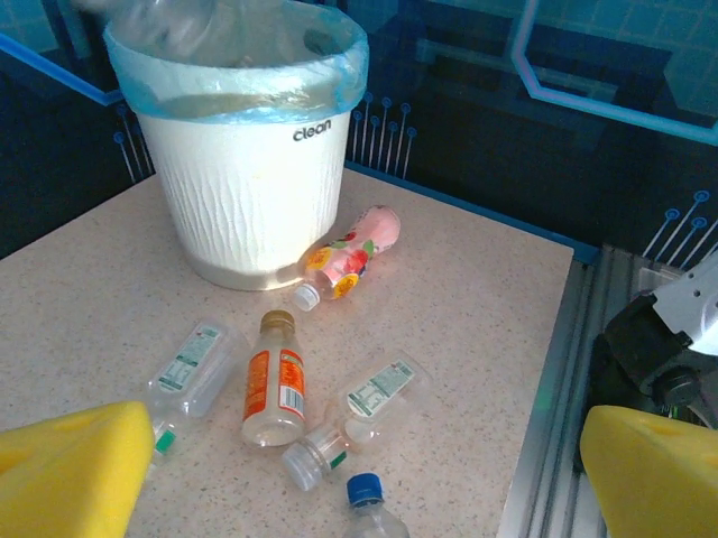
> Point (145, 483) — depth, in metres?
0.403
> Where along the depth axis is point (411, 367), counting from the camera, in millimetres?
451
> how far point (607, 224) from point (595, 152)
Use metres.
0.126
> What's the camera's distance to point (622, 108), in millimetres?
602
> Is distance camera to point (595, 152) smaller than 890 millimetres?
Yes.
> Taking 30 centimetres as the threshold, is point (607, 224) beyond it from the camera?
Yes.
